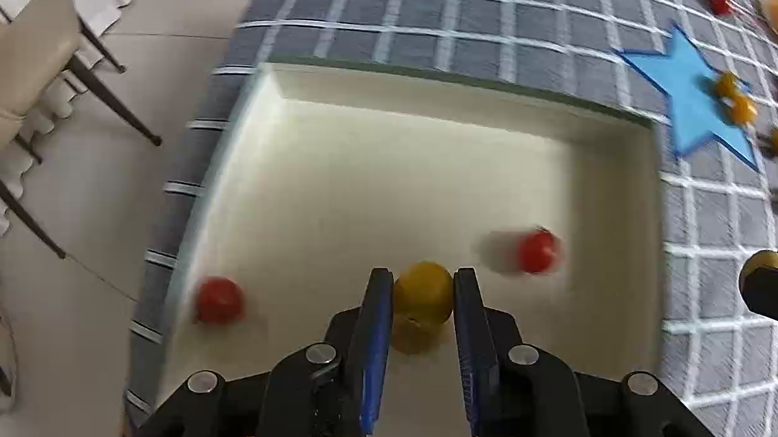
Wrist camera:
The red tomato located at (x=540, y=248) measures 1.8 cm across.
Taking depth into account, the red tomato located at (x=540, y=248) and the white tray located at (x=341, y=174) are 10.3 cm apart.
